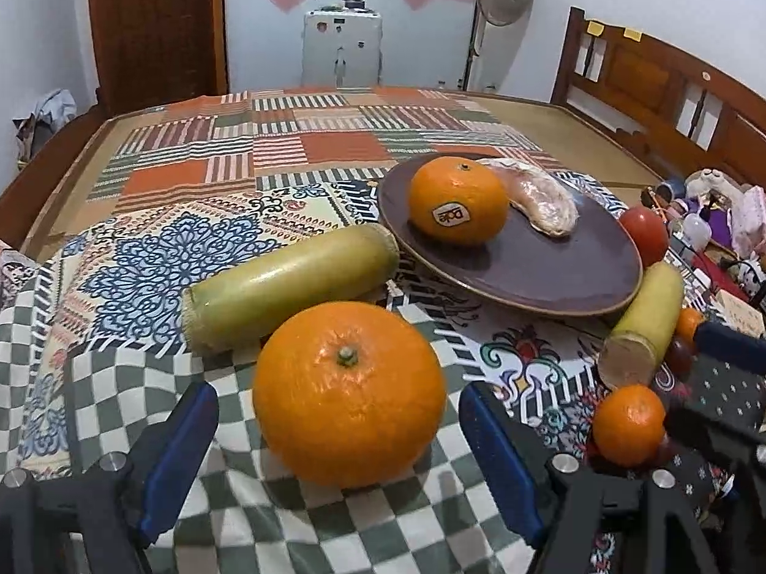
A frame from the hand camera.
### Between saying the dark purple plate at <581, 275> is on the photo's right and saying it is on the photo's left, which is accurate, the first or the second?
the first

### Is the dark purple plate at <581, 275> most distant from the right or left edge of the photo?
left

